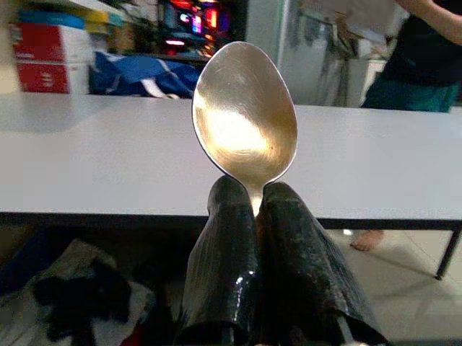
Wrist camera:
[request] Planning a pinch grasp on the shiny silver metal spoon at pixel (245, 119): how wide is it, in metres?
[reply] Looks like 0.052 m.
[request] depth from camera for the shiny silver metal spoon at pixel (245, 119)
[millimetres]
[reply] About 120 mm.
